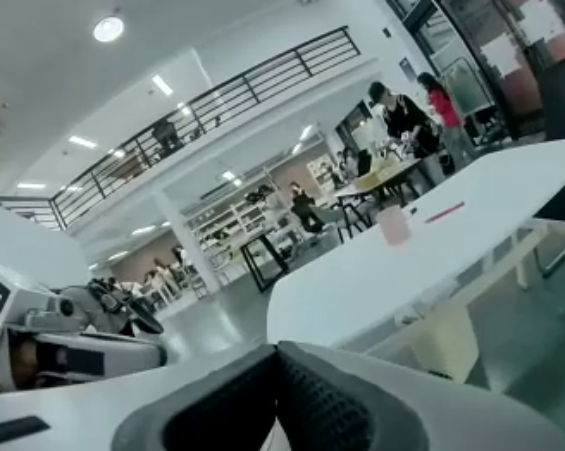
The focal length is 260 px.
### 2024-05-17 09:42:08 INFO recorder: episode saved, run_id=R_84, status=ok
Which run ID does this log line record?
The run ID recorded is R_84.

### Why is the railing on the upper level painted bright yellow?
It isn't yellow; the railing is black.

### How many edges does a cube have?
Twelve edges

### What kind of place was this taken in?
A large indoor workspace with a mezzanine

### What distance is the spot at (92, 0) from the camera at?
Along the camera's viewing axis, the spot at (92, 0) is 3.05 m out.

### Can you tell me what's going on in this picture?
A tilted view over a gripper shows a white table with a pinkish cup-like object and a thin red item on it, with people and work tables in a big open room behind.

